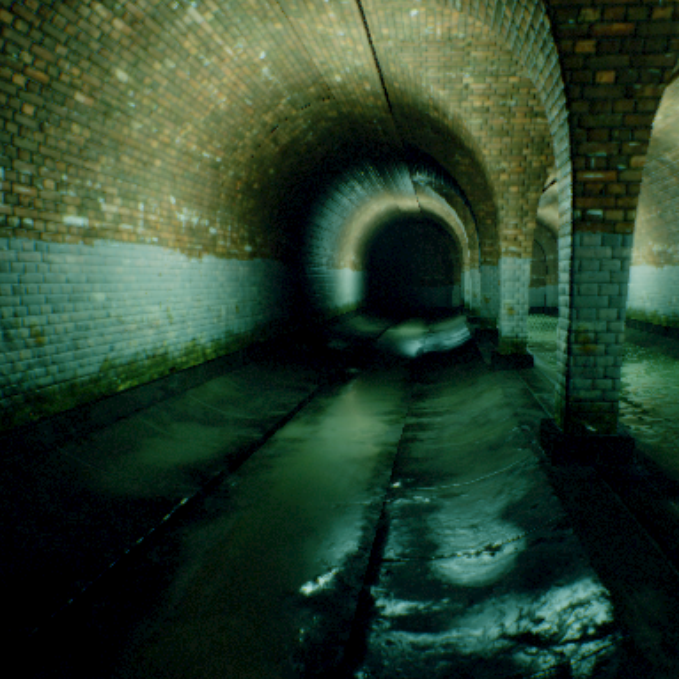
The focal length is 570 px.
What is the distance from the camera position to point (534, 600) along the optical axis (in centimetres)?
275

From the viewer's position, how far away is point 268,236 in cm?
1202

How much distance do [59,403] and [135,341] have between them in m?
1.48

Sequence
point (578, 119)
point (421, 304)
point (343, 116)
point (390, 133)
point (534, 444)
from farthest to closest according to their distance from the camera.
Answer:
point (421, 304) → point (390, 133) → point (343, 116) → point (534, 444) → point (578, 119)

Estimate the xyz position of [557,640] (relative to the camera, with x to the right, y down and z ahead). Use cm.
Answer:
(99, 137, 238)

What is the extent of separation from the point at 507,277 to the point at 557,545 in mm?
6543

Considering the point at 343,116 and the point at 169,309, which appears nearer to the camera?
the point at 169,309

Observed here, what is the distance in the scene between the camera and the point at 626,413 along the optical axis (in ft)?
23.6

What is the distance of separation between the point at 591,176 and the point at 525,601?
3.02m

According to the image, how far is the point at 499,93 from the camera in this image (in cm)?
790

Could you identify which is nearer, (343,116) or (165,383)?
(165,383)

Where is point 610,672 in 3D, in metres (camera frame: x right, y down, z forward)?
(1.07, 1.32, 2.03)

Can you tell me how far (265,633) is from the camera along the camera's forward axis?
3.14m

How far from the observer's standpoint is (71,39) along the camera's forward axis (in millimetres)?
5322

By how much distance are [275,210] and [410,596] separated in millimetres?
10040

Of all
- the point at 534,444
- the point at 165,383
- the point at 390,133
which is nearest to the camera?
the point at 534,444

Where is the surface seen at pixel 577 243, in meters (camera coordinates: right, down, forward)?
(1.81, -0.72, 4.17)

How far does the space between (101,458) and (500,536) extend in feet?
12.4

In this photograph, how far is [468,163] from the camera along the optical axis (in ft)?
42.0

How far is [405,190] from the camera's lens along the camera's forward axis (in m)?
18.3

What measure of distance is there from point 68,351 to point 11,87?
2269 mm

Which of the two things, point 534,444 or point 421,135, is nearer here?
point 534,444

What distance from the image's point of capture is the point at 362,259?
25.7m
